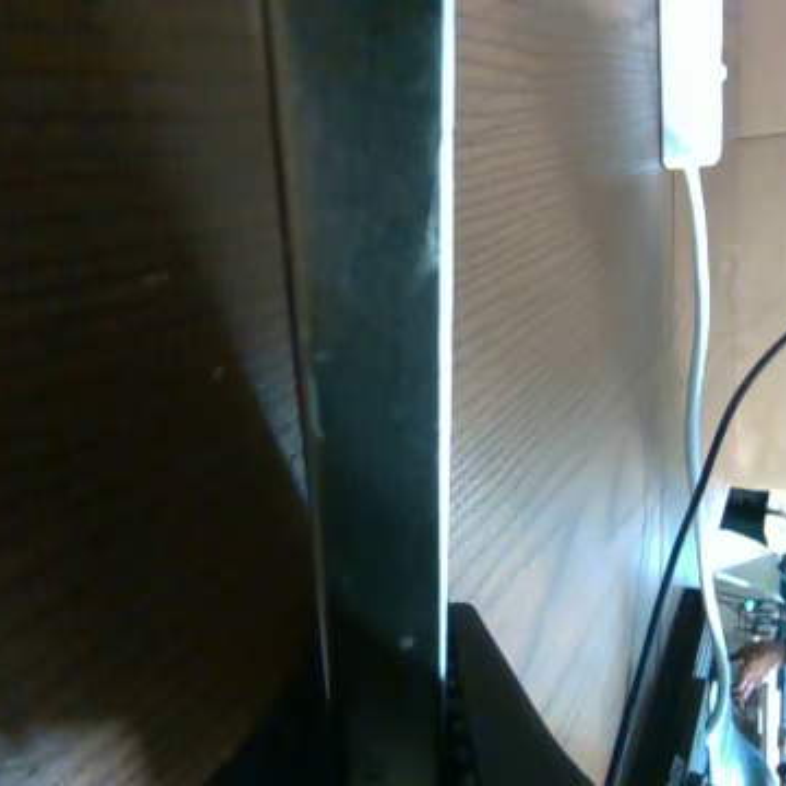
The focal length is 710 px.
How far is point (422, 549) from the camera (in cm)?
6.4
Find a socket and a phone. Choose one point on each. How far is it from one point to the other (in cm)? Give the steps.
Socket: pixel (691, 88), depth ≈ 38.4 cm
Phone: pixel (376, 328), depth ≈ 5.7 cm
Difference in the image plane ≈ 22.8 cm
Depth difference = 38.4 − 5.7 = 32.7 cm
Straight-line distance = √(difference in the image plane² + depth difference²) = √(22.8² + 32.7²) = 39.9 cm
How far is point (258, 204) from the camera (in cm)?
11.3
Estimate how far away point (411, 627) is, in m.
0.067
